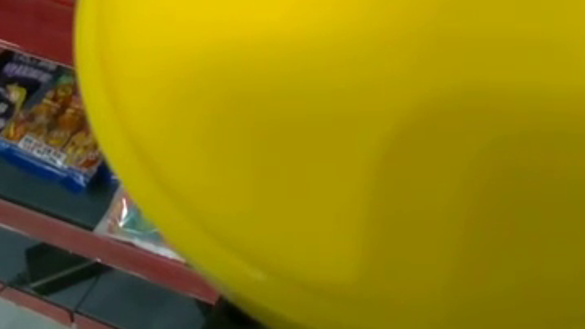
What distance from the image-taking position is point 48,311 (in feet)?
3.733

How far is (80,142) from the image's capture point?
0.768 metres

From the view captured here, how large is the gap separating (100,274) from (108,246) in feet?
1.498

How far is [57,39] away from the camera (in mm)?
333

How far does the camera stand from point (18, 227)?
782 millimetres

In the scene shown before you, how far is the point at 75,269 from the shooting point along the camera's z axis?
112.3 centimetres

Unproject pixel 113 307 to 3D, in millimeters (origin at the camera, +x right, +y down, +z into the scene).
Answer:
(-341, 278, 1095)

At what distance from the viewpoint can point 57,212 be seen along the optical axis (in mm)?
742

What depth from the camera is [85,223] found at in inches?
28.64

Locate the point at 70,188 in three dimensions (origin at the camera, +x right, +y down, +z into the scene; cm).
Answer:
(-28.5, 3.3, 75.5)

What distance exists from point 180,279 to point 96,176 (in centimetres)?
18.2

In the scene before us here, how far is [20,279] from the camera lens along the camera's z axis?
3.786 ft

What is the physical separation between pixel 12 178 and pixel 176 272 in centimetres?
27.0
